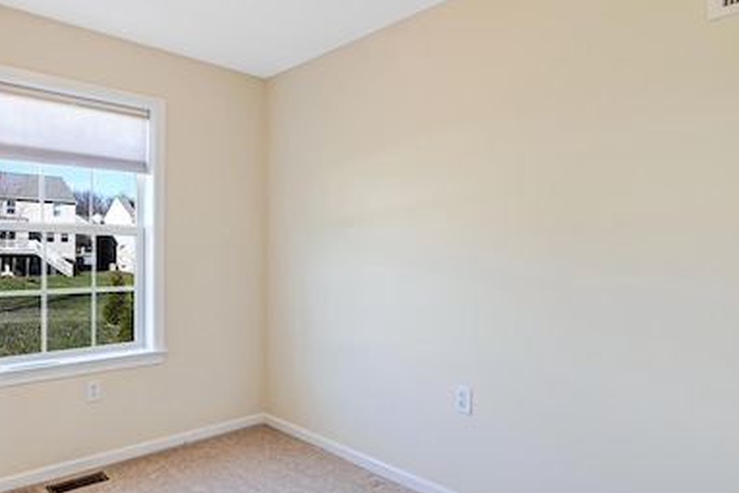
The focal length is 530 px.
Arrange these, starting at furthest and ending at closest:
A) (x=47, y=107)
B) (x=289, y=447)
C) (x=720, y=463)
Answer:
(x=289, y=447)
(x=47, y=107)
(x=720, y=463)

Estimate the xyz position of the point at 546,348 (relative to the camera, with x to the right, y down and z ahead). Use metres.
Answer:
(0.75, 0.45, 2.43)

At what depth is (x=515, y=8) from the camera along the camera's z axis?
2.53m

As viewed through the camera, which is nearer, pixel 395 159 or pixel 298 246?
pixel 395 159

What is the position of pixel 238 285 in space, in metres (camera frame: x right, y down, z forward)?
(-0.95, 0.28, 3.65)

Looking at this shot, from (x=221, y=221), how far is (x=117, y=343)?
106 centimetres

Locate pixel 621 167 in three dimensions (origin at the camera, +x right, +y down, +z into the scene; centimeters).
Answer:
(96, -31, 224)

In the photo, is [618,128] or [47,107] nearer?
[618,128]

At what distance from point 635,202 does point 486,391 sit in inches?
41.9

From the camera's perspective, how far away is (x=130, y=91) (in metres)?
3.04

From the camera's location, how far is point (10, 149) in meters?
2.58

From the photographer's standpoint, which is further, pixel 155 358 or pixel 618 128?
pixel 155 358

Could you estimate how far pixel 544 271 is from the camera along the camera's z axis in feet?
8.01

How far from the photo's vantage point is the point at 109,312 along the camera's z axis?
3.06 m

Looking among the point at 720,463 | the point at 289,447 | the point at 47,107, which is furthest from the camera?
the point at 289,447

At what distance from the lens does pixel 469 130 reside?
2.70m

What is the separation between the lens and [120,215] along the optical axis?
3136mm

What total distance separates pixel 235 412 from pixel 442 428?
5.14 ft

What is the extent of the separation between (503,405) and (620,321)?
65cm

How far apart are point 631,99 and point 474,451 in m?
1.70

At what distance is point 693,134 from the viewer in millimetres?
2077

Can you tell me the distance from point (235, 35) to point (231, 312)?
181cm

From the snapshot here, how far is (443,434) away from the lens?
2774mm
